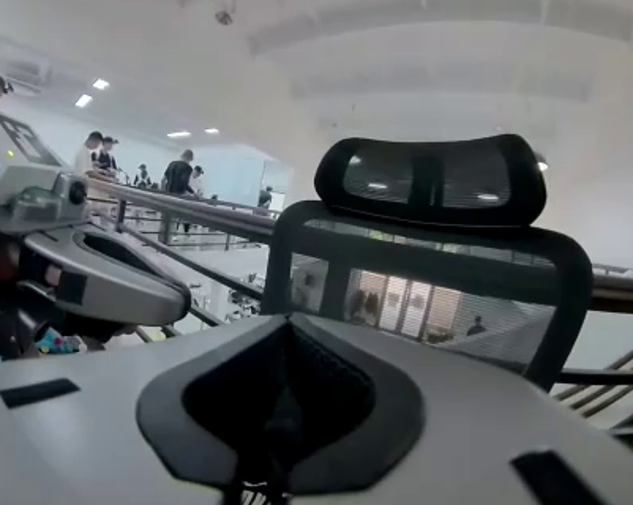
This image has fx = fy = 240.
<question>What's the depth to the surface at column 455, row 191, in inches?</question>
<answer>About 13.2 inches.</answer>
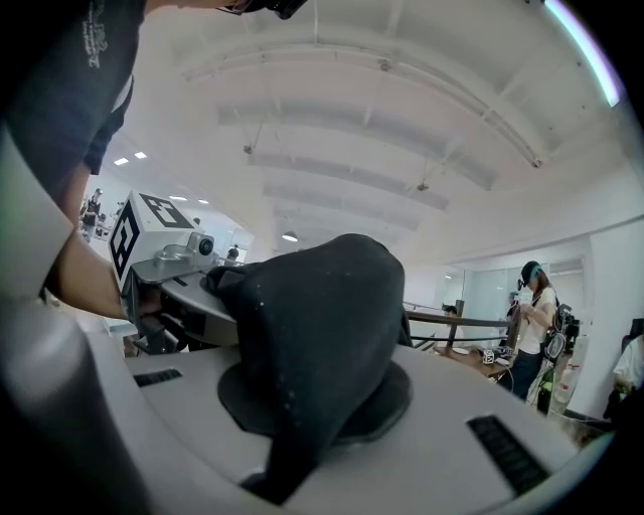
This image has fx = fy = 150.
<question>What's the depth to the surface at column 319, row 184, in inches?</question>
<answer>About 155.7 inches.</answer>
